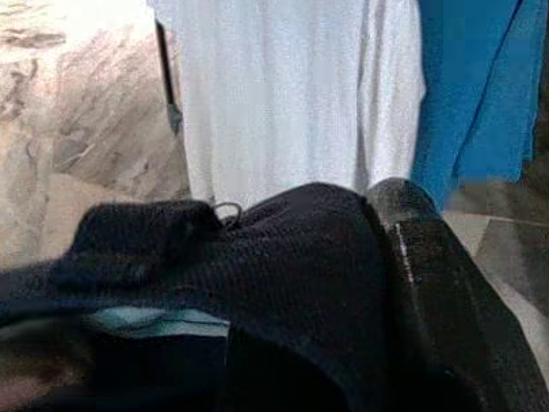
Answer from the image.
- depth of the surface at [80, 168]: 121.6 cm
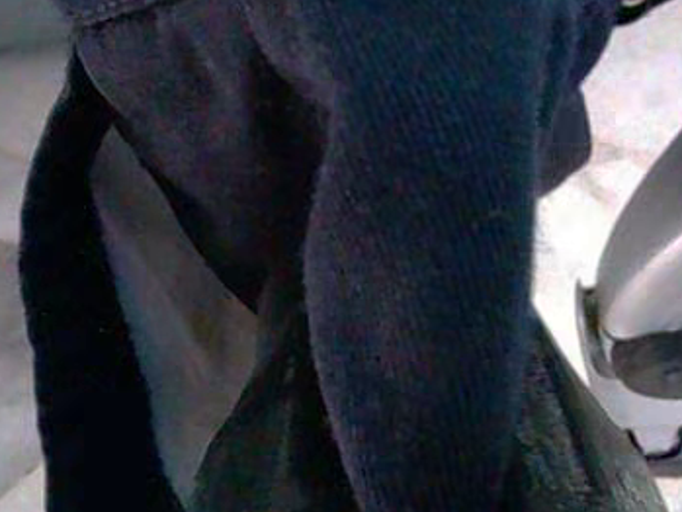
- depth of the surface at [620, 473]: 6.2 cm
